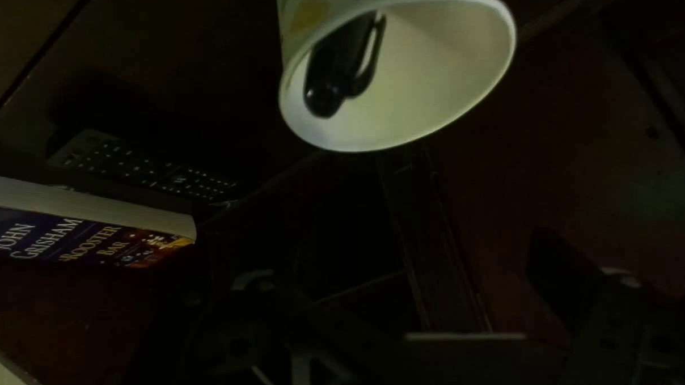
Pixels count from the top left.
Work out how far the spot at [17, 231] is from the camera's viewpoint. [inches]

About 14.3 inches

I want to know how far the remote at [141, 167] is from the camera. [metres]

About 0.329 metres

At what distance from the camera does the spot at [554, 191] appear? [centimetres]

About 30.3 centimetres

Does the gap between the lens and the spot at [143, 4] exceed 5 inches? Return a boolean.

True

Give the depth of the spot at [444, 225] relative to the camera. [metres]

About 0.345 metres

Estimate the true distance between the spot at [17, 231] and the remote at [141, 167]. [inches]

About 5.5 inches

